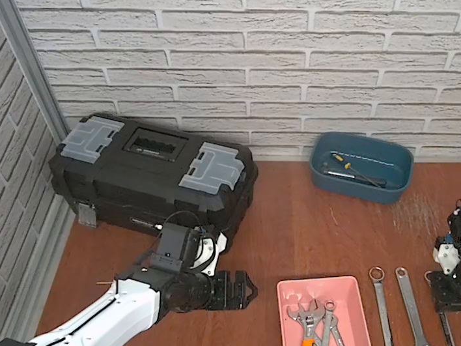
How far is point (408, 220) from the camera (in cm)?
111.7
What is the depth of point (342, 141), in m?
1.189
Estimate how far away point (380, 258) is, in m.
1.048
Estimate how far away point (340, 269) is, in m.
1.024
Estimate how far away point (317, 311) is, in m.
0.947
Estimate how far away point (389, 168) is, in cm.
119.5
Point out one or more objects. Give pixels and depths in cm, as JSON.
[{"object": "black plastic toolbox", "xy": [177, 180], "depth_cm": 94.2}, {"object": "screwdriver in teal bin", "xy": [349, 165], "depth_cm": 120.3}, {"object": "teal plastic bin", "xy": [363, 167], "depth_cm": 121.0}]
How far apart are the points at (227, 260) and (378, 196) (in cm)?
40.1
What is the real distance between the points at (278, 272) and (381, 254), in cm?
23.5
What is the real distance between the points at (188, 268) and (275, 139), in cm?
56.9
